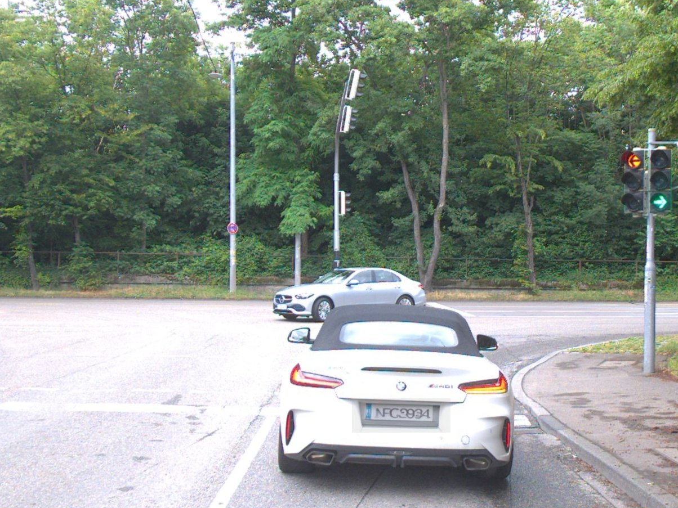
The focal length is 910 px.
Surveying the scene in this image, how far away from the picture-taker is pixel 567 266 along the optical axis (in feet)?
130

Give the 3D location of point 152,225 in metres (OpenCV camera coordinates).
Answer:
(-7.86, -1.15, 38.99)

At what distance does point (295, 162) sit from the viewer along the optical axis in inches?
1579

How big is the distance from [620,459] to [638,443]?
777 millimetres

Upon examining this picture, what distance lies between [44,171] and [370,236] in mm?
14049

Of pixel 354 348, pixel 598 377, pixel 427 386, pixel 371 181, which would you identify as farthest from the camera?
pixel 371 181

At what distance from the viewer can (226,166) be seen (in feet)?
140

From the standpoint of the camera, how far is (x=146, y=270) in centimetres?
3939

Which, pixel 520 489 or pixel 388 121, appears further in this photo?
pixel 388 121

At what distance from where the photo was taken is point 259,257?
39608mm

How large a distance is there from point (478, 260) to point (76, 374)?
92.9 feet

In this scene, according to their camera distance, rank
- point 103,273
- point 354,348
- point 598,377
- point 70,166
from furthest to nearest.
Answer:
point 103,273 > point 70,166 > point 598,377 > point 354,348

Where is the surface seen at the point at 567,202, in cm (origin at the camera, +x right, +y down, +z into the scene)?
(1003, -214, 3948)

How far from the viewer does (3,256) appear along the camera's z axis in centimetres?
4574

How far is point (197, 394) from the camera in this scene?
11.4 metres

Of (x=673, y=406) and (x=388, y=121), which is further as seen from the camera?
(x=388, y=121)

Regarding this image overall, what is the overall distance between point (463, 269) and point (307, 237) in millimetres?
7008

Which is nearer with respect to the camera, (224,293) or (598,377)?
(598,377)

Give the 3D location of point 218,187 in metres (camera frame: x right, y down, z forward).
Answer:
(-5.48, -2.90, 41.94)

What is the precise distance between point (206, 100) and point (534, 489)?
3647 cm

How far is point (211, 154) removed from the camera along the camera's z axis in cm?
4886

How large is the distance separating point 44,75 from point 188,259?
922 centimetres

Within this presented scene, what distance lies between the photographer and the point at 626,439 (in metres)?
8.35
